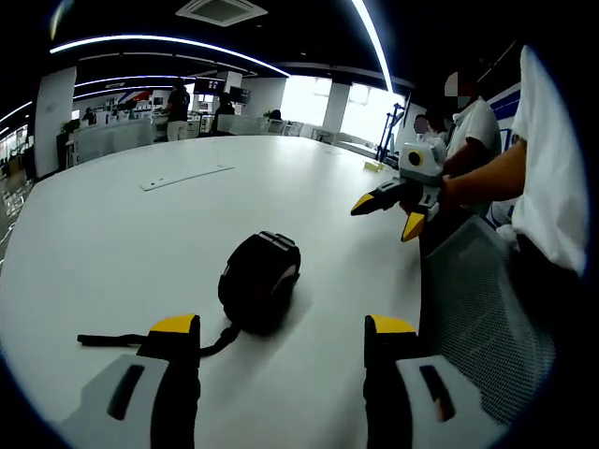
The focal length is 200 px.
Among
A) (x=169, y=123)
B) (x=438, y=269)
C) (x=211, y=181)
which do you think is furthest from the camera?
(x=169, y=123)

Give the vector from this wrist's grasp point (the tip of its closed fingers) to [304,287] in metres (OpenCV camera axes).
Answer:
(0.011, 0.015, 0.121)

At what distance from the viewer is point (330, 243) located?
1.088 feet

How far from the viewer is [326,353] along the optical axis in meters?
0.164

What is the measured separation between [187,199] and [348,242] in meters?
0.326

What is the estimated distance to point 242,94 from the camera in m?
3.585

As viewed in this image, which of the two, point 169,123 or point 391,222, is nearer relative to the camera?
point 391,222

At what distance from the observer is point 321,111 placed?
202.47 inches

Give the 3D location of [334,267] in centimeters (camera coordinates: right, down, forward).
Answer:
(6.1, 5.7, 28.1)

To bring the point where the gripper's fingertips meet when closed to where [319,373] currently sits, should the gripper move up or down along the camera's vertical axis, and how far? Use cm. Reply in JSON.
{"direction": "down", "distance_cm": 7.5}

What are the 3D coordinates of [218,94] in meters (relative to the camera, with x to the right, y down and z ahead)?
(-1.380, -2.504, 2.867)

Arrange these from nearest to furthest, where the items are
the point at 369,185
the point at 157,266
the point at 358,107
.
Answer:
the point at 157,266
the point at 369,185
the point at 358,107

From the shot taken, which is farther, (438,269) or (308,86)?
(308,86)

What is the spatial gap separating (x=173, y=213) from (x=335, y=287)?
294mm

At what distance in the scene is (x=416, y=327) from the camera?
199 mm

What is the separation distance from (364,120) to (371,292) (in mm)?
5656

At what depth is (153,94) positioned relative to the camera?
4151mm

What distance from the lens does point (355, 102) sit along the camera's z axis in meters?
4.584

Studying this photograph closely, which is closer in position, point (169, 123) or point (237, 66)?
point (169, 123)

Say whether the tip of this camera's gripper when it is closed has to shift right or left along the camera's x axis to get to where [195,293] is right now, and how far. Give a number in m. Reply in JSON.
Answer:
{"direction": "left", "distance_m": 0.111}

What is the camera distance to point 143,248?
8.67 inches

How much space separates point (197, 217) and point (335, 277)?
247 mm

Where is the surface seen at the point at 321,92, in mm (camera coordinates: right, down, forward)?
(878, -4147, 4930)

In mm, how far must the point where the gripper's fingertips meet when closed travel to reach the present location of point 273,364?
73

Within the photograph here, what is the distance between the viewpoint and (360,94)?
14.543 feet

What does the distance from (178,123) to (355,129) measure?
450.3 cm

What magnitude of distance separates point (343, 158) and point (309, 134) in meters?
4.740
